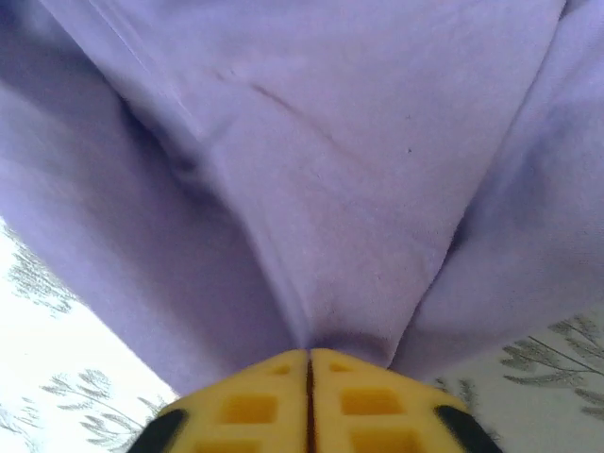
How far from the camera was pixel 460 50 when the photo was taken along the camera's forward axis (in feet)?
0.419

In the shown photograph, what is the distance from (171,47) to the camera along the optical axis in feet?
0.472

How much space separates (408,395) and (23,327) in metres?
0.164

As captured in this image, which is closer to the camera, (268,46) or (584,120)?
(584,120)

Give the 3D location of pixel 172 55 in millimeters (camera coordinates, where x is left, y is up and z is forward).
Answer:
(52, 67, 144)

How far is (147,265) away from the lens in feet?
0.417

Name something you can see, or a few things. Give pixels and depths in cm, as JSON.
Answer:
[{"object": "fabric", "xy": [330, 142], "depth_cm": 13.6}]

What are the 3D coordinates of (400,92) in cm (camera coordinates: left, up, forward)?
(-3.5, 4.8, 13.3)

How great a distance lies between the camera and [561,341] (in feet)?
0.452

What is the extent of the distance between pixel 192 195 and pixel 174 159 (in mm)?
17

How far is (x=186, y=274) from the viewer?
130 mm

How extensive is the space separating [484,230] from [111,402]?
0.158 metres

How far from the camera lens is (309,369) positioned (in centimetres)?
8.2

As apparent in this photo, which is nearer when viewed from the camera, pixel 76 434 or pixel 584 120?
pixel 584 120

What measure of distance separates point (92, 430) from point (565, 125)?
20.6 centimetres

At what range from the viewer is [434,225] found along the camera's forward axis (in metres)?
0.131

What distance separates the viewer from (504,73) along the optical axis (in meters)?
0.124
